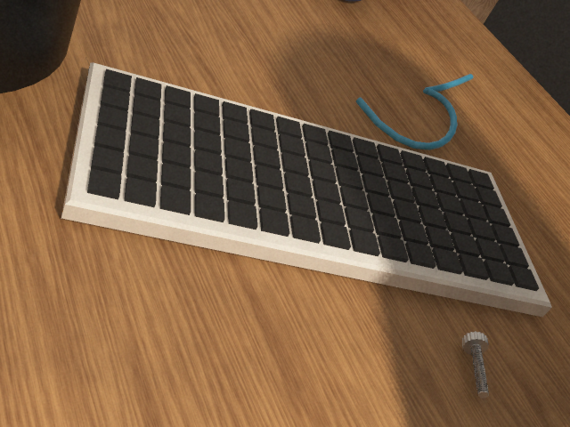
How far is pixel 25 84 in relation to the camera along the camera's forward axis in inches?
17.09

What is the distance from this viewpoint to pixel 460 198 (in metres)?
0.509

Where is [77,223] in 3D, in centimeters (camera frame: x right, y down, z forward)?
(-10.6, 0.5, 37.5)

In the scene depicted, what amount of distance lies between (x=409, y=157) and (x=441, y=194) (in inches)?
1.45

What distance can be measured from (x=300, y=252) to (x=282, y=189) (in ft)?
0.155

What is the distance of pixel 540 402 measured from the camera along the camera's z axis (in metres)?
0.414

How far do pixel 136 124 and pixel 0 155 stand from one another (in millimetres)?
77

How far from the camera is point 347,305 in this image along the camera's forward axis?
410mm

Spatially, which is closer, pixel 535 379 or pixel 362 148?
pixel 535 379

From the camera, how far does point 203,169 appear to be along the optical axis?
0.420m

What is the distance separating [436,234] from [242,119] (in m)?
0.143

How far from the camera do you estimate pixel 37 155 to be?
40.0cm

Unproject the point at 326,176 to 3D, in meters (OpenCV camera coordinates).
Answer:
(0.026, -0.023, 0.460)

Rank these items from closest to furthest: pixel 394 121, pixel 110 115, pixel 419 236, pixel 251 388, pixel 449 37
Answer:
pixel 251 388
pixel 110 115
pixel 419 236
pixel 394 121
pixel 449 37

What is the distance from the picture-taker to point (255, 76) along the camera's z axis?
547 millimetres

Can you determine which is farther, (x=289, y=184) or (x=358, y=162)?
(x=358, y=162)

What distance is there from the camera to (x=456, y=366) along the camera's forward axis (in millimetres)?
409
